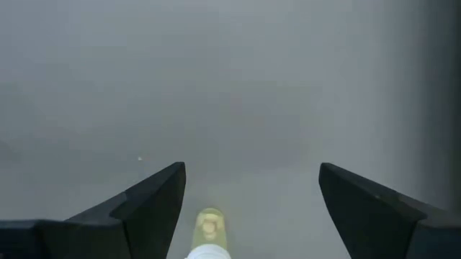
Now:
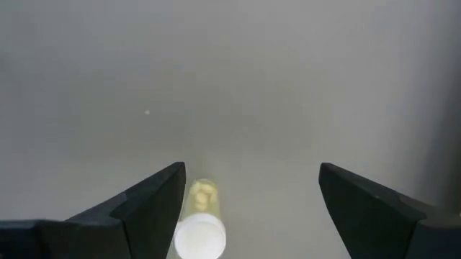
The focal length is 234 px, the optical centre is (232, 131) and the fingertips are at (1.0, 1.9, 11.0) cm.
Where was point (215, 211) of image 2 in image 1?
[222, 240]
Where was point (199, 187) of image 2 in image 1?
[204, 217]
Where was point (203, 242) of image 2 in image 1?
out of view
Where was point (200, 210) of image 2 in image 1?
[207, 241]
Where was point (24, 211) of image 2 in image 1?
out of view
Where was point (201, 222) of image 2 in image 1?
[206, 254]
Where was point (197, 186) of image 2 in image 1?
[201, 217]
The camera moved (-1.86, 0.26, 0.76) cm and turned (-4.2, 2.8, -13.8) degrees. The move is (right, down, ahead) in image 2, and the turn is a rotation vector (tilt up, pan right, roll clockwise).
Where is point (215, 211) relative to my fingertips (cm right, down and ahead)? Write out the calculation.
In image 1: (222, 240)
Lens distortion: small
With the camera's turn undone = (222, 240) rotated by (4.2, -2.8, 13.8) degrees = (188, 214)
Disparity in x = 188 - 215 = -27 px
Pixels from centre = 188 - 232 = -44 px
Depth = (focal length * move right - pixels from centre * move ahead) / disparity = (234 * (-1.86) - (-44) * 0.76) / (-27) = (-435.24 - (-33.44)) / (-27) = -401.8 / (-27) = 14.9 cm
Right of the camera = (x - centre x) * depth / focal length = (215 - 232) * 14.9 / 234 = -1.1 cm
Down from the camera = (y - centre y) * depth / focal length = (211 - 131) * 14.9 / 234 = 5.1 cm
From the fingertips = (right, down, depth) - fingertips = (-1.1, 5.1, 14.9) - (1.0, 1.9, 11.0) = (-2.1, 3.2, 3.9) cm
Is that point where the fingertips would close? no
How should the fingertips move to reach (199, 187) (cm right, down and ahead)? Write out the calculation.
In image 1: (204, 217)
Lens distortion: small
With the camera's turn undone = (204, 217) rotated by (4.2, -2.8, 13.8) degrees = (176, 189)
Disparity in x = 176 - 199 = -23 px
Pixels from centre = 176 - 232 = -56 px
Depth = (focal length * move right - pixels from centre * move ahead) / disparity = (234 * (-1.86) - (-56) * 0.76) / (-23) = (-435.24 - (-42.56)) / (-23) = -392.68 / (-23) = 17.1 cm
Right of the camera = (x - centre x) * depth / focal length = (199 - 232) * 17.1 / 234 = -2.4 cm
Down from the camera = (y - centre y) * depth / focal length = (187 - 131) * 17.1 / 234 = 4.1 cm
From the fingertips = (right, down, depth) - fingertips = (-2.4, 4.1, 17.1) - (1.0, 1.9, 11.0) = (-3.4, 2.2, 6.1) cm
Is that point where the fingertips would close? no
